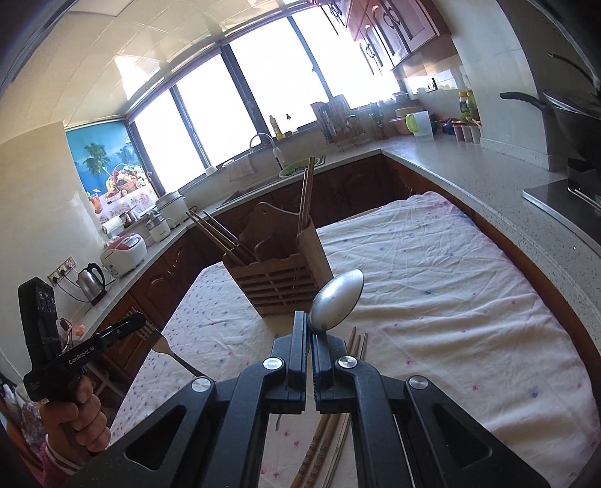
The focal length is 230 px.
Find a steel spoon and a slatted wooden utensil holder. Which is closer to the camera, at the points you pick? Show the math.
Steel spoon: at (338, 300), depth ≈ 10.2 cm
Slatted wooden utensil holder: at (282, 280), depth ≈ 35.3 cm
Compare the depths: 10.2 < 35.3
Closer: steel spoon
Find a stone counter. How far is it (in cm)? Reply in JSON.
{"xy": [488, 165], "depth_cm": 46.3}
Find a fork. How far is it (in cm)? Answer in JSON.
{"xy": [160, 340], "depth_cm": 21.9}
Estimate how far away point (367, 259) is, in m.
0.438
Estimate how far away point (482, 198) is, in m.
0.347
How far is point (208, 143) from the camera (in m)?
1.918
